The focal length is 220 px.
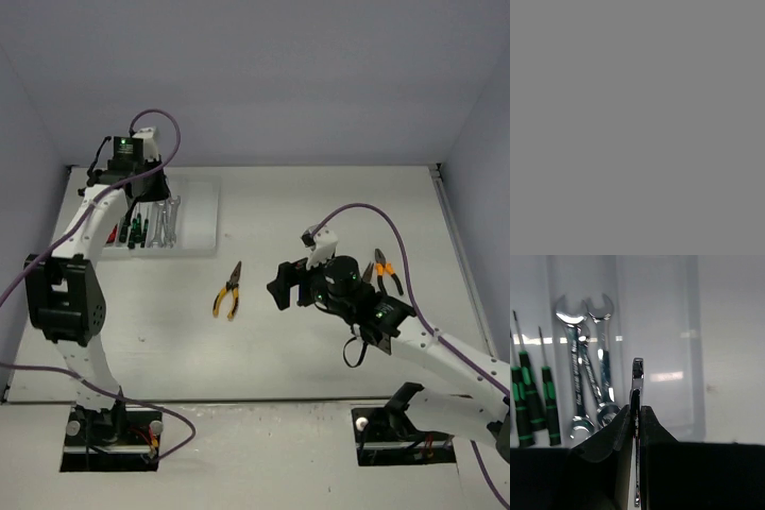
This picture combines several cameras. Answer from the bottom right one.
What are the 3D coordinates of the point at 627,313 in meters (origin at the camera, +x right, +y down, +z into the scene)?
(-0.013, -0.092, 0.297)

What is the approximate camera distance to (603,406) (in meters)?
0.291

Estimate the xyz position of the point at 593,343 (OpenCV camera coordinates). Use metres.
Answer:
(-0.057, -0.050, 0.290)

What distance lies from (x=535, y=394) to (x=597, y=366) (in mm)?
82

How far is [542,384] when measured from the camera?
276 millimetres

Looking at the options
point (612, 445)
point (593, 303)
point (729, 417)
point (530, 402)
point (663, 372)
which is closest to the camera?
point (612, 445)

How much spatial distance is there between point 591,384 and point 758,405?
0.850ft

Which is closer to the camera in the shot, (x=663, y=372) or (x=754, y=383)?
(x=663, y=372)

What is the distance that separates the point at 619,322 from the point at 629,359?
0.051m

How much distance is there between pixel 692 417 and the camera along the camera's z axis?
323 mm

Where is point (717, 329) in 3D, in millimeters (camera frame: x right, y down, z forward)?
(120, -79, 325)

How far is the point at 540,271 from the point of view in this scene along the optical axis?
0.274 metres

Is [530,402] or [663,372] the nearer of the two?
[530,402]

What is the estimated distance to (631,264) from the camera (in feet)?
0.971

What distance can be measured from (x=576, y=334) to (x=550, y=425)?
0.382ft

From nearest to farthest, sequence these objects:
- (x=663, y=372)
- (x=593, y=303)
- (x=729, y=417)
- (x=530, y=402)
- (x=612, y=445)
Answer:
(x=612, y=445) < (x=530, y=402) < (x=593, y=303) < (x=663, y=372) < (x=729, y=417)

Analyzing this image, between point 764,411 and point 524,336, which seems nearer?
point 524,336

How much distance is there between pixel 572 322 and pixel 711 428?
24.7 centimetres

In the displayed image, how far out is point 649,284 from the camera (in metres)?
0.302

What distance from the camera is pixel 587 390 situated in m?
0.290

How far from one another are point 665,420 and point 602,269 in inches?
8.62

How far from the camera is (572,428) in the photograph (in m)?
0.287

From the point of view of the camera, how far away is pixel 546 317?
277 mm
